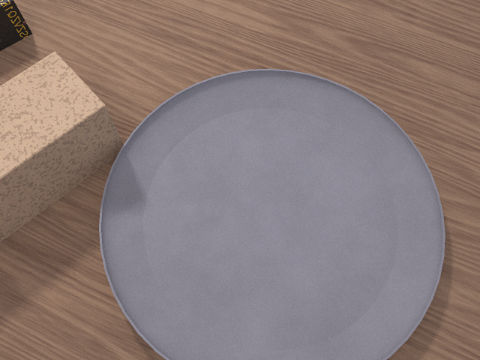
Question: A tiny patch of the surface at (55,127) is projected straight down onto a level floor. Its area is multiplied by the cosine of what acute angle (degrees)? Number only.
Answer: 0

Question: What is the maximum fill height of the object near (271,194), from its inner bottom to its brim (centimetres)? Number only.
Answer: 1.6

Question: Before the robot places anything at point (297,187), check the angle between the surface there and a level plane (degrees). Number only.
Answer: 0

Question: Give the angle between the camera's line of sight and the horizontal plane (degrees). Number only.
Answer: 66

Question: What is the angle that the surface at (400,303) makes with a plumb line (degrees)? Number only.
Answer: 67

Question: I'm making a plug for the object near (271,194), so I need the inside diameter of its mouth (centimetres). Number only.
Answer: 26.5

